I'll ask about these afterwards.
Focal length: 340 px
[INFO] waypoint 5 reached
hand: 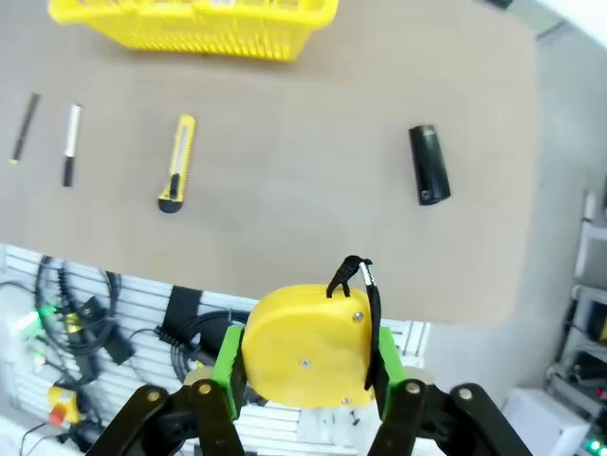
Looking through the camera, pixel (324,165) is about 19.4 inches away.
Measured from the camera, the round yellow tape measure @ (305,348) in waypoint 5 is 4.9 inches away.
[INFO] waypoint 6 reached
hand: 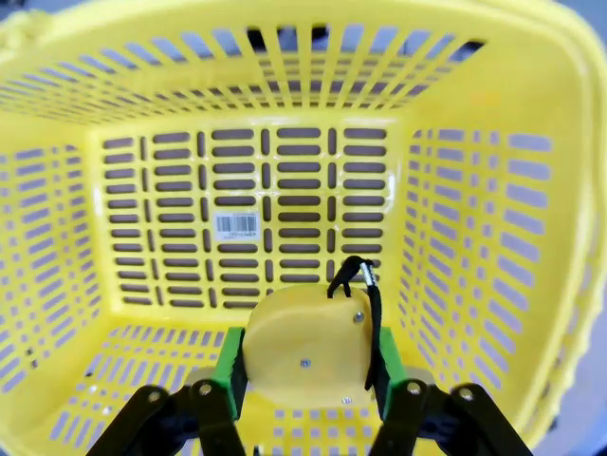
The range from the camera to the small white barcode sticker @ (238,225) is 11.3 inches.
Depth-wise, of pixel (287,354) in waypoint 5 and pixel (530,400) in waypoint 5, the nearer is pixel (287,354) in waypoint 5.
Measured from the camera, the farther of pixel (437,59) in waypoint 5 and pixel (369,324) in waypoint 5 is pixel (437,59) in waypoint 5.
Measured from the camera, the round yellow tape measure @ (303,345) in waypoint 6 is 4.9 inches away.
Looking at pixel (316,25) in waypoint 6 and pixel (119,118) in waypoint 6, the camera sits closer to pixel (316,25) in waypoint 6.
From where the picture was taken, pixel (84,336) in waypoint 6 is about 10.4 inches away.
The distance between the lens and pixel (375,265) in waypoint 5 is 20.2 inches.
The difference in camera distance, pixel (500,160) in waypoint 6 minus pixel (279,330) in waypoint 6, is 1.0 inches.
